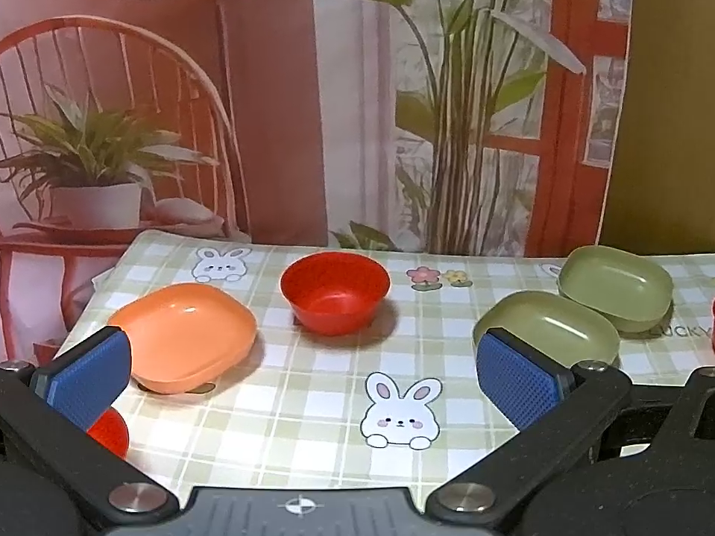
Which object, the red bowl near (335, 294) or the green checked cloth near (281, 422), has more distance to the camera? red bowl
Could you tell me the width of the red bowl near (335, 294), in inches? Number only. 4.5
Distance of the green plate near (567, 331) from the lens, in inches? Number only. 21.7
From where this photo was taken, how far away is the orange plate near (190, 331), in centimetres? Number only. 59.7
